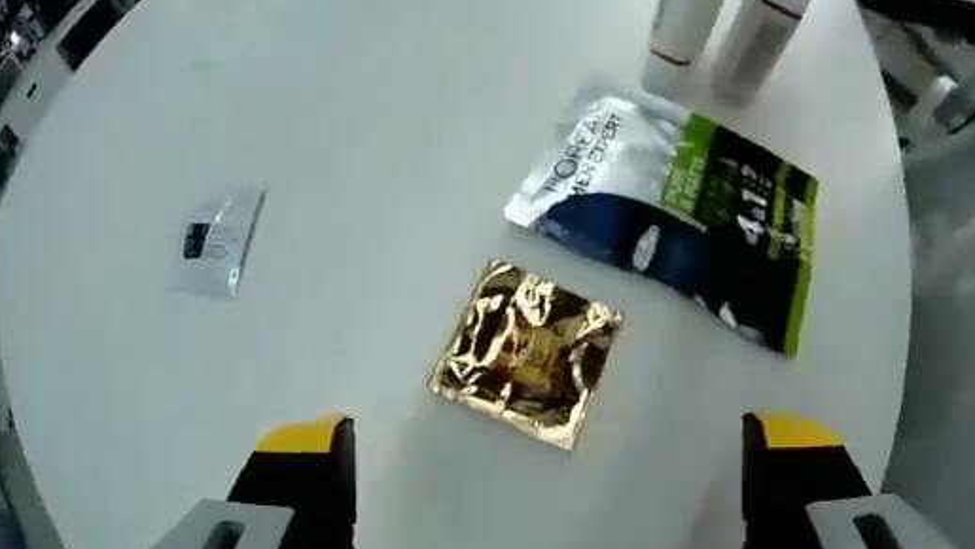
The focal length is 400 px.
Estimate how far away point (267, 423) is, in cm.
13.9
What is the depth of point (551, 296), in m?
0.171
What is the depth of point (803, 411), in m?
0.153
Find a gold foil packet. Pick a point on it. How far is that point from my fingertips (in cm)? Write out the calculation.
Where the fingertips would meet: at (528, 404), depth ≈ 12.4 cm
Gold foil packet: at (529, 347), depth ≈ 16.2 cm
Ahead = object depth - fingertip depth = 16.2 - 12.4 = 3.8 cm
Right of the fingertips ≈ 0.0 cm
Down from the fingertips ≈ -1.1 cm
Total distance = √(ahead² + right² + down²) = √(3.8² + 0.0² + (-1.1)²) = 4.0 cm
